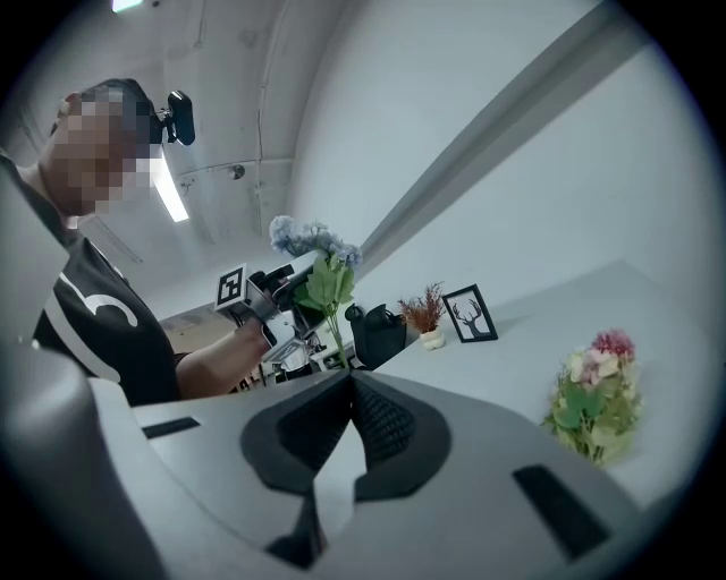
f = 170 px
the spot at pixel (494,199) camera range ... 586 mm.
the spot at pixel (513,269) z-depth ... 609 mm.
the spot at pixel (505,372) / the spot at pixel (481,342) distance ... 221 mm.
how much farther the spot at pixel (258,245) is than the spot at pixel (481,342) ... 2377 mm.
viewer distance to the spot at pixel (505,372) ... 305 mm.
deeper object, the spot at pixel (294,144) vs the spot at pixel (462,380) ... The spot at pixel (294,144).
